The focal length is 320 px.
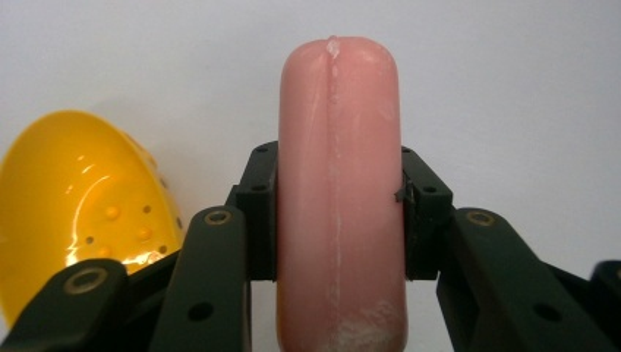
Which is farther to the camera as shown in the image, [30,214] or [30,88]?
[30,88]

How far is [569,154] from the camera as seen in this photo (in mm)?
219

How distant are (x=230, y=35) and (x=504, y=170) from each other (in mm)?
213

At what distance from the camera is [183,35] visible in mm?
226

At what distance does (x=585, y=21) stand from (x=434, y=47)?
0.127 meters

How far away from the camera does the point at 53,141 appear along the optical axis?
5.95 inches

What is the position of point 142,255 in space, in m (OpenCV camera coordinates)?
(-0.088, 0.042, 0.166)

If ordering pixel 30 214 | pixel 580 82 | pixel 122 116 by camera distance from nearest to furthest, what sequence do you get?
1. pixel 30 214
2. pixel 122 116
3. pixel 580 82

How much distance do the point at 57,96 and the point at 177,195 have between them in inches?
4.18

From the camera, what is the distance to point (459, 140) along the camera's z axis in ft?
0.714

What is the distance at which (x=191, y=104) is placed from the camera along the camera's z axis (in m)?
0.211

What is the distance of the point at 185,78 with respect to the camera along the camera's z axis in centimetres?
21.7

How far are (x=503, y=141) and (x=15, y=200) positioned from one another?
0.280m

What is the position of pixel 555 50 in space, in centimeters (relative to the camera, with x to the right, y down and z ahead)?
(18.7, -9.6, 24.0)

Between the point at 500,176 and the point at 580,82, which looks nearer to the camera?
the point at 500,176

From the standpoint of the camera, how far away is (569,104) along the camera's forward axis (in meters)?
0.229

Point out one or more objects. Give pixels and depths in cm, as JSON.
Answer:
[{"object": "yellow perforated scoop", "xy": [79, 191], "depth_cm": 16.5}]

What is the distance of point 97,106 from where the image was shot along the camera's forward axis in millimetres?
206
